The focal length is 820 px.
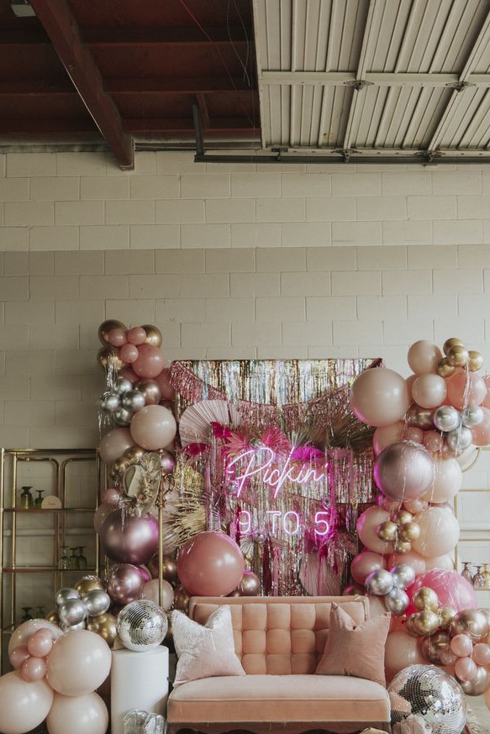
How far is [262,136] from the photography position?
585 cm

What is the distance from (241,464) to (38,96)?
297 centimetres

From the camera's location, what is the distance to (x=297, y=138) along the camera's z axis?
6.02 metres

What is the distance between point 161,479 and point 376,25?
117 inches

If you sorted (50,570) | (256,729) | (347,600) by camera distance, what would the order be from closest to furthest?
(256,729) → (347,600) → (50,570)

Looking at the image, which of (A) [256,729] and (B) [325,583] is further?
(B) [325,583]

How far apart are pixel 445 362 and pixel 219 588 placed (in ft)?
6.62

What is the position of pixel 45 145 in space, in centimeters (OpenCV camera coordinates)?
(-155, -172, 641)

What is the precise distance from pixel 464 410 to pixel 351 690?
1.88 meters

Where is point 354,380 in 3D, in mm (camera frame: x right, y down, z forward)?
(796, 96, 5932)

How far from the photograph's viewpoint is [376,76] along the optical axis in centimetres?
494

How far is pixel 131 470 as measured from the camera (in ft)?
17.4

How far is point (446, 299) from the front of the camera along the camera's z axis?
628cm

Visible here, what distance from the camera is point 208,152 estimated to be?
21.0 feet

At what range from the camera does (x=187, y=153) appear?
6.40m

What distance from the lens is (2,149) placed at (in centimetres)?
643

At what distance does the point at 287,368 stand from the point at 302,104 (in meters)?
1.85

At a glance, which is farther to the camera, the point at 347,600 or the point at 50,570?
the point at 50,570

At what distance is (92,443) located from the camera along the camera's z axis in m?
6.21

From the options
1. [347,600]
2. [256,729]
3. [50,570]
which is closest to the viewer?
[256,729]

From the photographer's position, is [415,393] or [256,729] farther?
[415,393]

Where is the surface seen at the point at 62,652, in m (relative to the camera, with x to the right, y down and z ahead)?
(-0.96, 1.50, 4.23)

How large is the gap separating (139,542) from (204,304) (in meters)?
1.95
